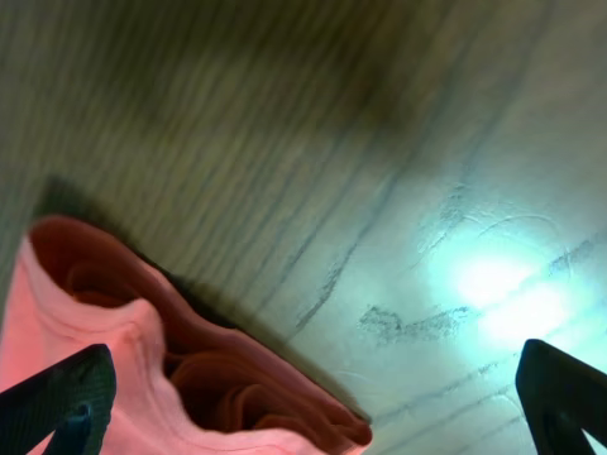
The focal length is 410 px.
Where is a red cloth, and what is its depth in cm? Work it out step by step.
Position in the image: (213, 398)
Edge pixels: (6, 310), (369, 431)
Size in pixels = √((369 - 6)² + (431 - 310)²) = 383 px
Actual size ≈ 16.4 cm
Depth = focal length × actual size / size in pixels = 410 × 16.4 / 383 = 17.6 cm
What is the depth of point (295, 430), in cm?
16.4
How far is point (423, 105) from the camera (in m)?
0.127
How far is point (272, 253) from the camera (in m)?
0.153
